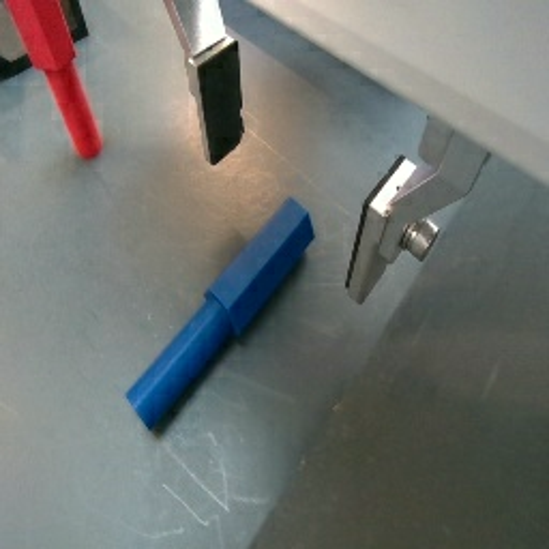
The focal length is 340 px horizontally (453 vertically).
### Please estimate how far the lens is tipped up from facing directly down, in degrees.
34

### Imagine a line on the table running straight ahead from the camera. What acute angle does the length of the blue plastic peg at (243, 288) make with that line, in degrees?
39

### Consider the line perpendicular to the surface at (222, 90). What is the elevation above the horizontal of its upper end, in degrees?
6

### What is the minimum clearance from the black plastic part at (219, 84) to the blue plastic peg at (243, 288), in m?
0.035

